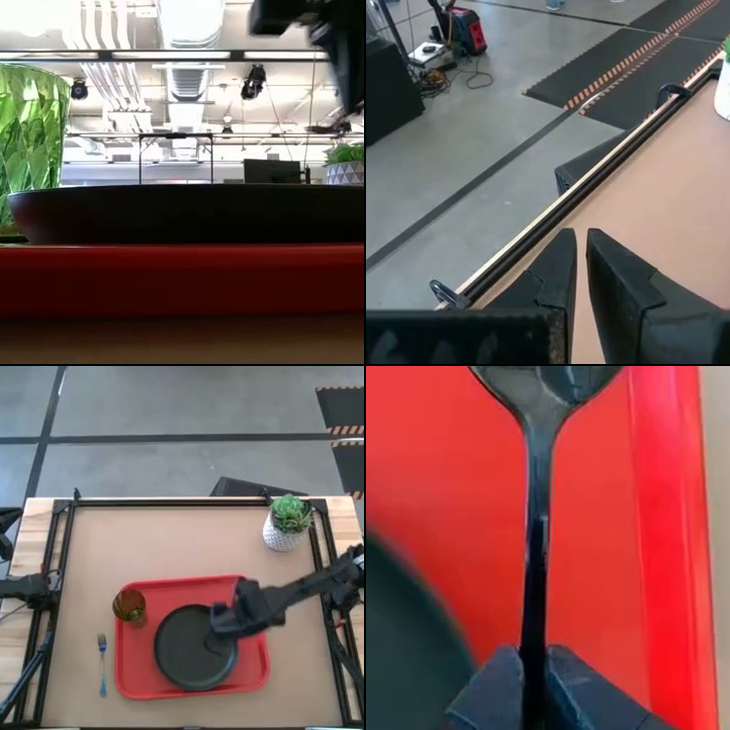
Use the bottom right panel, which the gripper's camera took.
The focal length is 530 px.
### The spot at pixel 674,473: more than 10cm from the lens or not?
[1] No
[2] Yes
2

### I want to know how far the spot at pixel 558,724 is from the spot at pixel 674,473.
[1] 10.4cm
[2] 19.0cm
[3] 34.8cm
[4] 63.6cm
2

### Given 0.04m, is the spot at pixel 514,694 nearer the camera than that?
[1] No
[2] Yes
1

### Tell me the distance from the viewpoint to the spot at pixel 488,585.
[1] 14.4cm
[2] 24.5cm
2

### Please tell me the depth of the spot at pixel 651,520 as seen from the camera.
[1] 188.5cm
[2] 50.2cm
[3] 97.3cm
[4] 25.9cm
4

